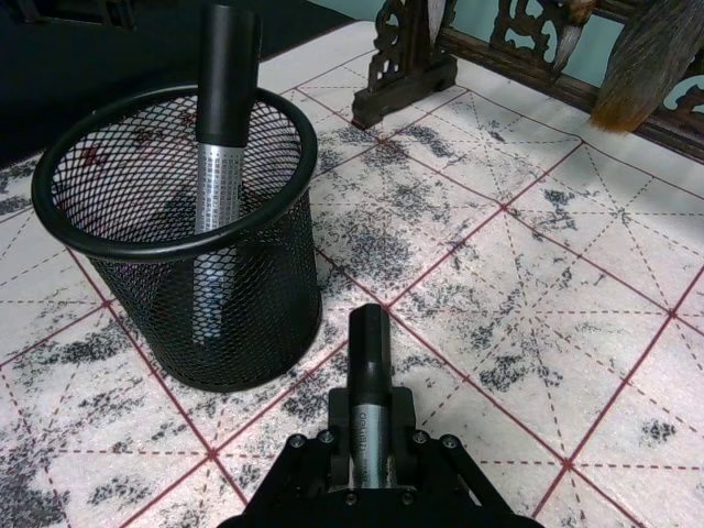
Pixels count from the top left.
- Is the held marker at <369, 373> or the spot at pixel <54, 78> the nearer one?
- The held marker at <369, 373> is closer to the camera.
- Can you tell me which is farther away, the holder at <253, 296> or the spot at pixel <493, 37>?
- the spot at pixel <493, 37>
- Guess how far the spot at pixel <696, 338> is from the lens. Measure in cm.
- The camera is 20.4 centimeters from the spot at pixel <696, 338>.
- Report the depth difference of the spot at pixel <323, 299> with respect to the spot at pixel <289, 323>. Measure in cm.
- Something like 4.2 centimeters.
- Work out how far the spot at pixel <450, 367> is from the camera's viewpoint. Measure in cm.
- Somewhere near 19.6 centimeters.
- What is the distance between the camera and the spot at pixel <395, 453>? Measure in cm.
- Somewhere near 14.2 centimeters.
